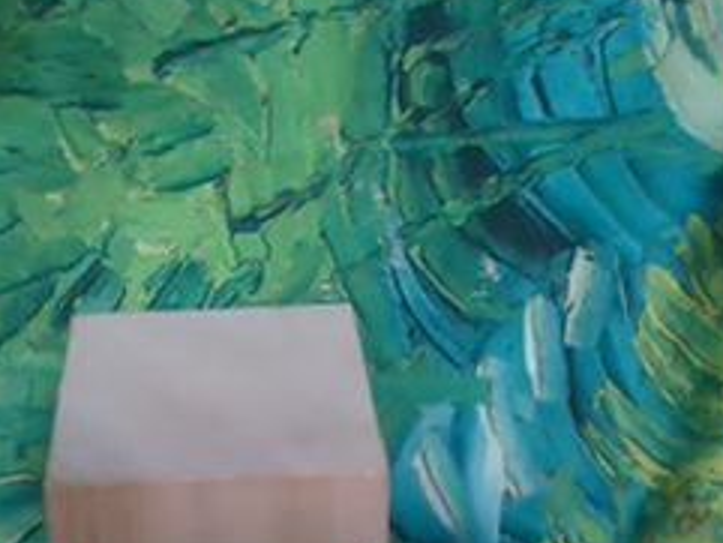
the depth at point (250, 277)?
27.9 centimetres

Is it point (349, 514) or point (55, 127) that's closer to the camera?
point (349, 514)

Where along the depth axis is point (439, 31), counting from the camera?
26.1 centimetres

Depth to point (115, 121), please.
25.6 centimetres

